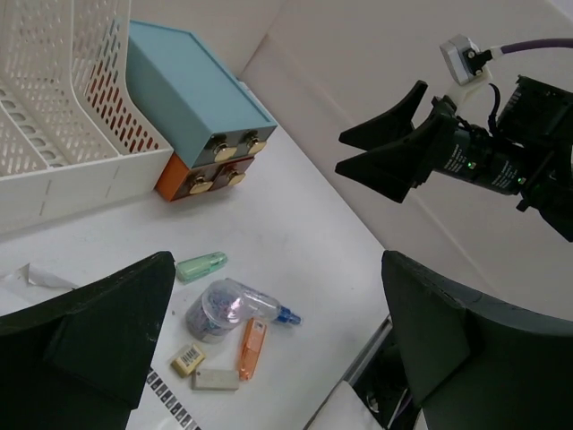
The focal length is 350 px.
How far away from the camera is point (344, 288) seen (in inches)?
26.10

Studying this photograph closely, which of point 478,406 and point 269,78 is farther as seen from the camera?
point 269,78

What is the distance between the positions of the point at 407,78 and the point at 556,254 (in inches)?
18.69

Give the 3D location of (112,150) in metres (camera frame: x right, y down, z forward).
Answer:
(-0.249, -0.099, 0.490)

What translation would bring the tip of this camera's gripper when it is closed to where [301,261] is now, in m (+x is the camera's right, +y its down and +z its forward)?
(0.028, 0.058, 0.487)

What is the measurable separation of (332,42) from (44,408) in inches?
35.66

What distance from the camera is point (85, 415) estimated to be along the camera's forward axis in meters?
0.085

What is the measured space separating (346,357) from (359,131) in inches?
13.73

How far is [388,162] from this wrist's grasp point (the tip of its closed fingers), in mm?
249

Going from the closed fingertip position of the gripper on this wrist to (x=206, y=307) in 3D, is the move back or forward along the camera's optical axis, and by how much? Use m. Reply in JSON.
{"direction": "forward", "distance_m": 0.260}

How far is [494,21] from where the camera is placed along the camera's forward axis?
662 millimetres

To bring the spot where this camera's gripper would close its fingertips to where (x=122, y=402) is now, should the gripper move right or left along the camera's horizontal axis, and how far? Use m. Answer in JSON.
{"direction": "left", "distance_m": 0.043}

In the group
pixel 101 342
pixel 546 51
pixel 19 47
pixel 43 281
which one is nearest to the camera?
pixel 101 342

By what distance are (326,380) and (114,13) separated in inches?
22.64

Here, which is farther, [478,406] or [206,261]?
[206,261]

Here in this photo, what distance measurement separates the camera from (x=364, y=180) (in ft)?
1.248

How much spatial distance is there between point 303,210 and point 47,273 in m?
0.486

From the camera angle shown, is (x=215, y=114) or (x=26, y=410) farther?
(x=215, y=114)

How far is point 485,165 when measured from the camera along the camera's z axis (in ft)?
1.212

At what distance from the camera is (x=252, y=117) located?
21.41 inches

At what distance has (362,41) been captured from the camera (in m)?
0.799

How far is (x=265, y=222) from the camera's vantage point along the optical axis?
644mm

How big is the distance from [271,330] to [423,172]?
299mm

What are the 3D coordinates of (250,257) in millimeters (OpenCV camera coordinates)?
(-62, 60, 564)

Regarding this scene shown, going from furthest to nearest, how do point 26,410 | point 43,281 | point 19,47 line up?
point 19,47 → point 43,281 → point 26,410

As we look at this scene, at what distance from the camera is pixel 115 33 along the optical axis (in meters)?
0.459

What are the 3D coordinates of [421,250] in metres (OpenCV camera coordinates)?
(0.315, 0.072, 0.832)
